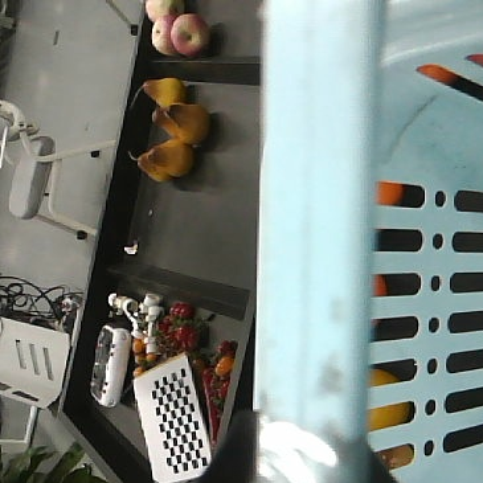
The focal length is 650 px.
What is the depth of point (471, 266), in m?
0.280
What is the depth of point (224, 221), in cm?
117.7
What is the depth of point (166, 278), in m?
1.293
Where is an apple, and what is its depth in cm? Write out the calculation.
Pixel: (191, 32)
Opposite edges: (171, 35), (208, 35)
Span in pixels = 208 - 171 = 37 px
Real span ≈ 7.3 cm
Depth = focal length * real span / span in pixels = 650 * 7.3 / 37 = 128.2 cm
